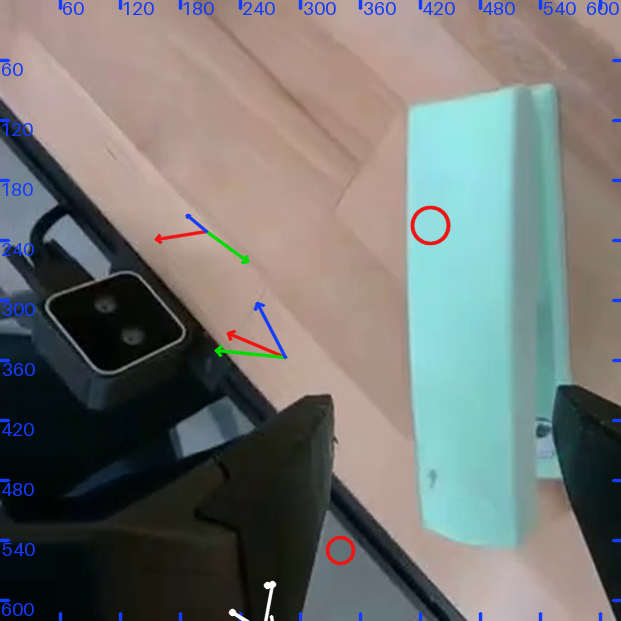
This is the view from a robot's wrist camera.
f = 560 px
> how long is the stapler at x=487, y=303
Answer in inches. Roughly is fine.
4 in
